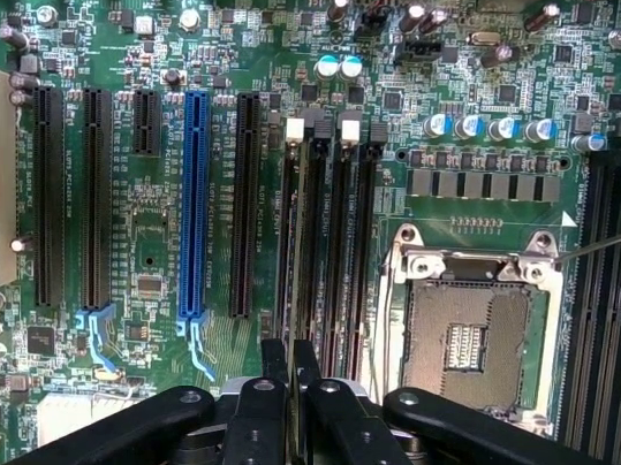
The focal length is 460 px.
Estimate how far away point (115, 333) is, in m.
0.197
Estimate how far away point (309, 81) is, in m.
0.184
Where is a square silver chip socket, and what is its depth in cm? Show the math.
Position in the image: (472, 335)
Endpoints: (376, 296), (560, 331)
Size in pixels = √((560 - 376)² + (331 - 296)²) = 187 px
True size ≈ 7.9 cm
Depth = focal length × true size / size in pixels = 460 × 7.9 / 187 = 19.4 cm
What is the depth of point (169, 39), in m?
0.184
